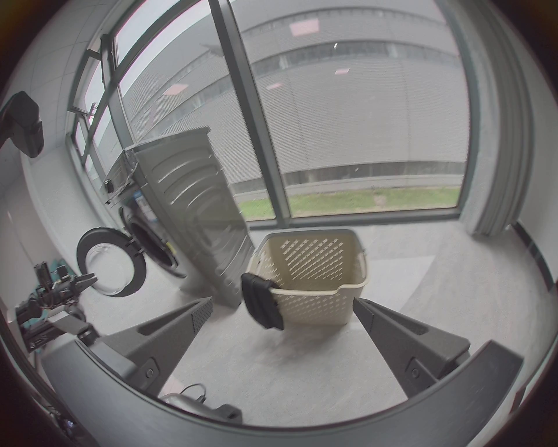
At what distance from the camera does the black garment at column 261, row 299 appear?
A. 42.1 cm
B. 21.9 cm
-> A
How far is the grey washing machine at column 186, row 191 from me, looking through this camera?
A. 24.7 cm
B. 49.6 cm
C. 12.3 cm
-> B
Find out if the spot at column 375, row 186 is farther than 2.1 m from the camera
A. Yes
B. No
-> B
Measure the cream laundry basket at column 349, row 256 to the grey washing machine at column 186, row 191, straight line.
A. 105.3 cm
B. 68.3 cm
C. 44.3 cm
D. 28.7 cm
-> B
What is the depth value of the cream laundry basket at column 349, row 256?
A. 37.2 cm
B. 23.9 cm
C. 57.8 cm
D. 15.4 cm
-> C
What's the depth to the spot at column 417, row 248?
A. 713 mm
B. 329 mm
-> A
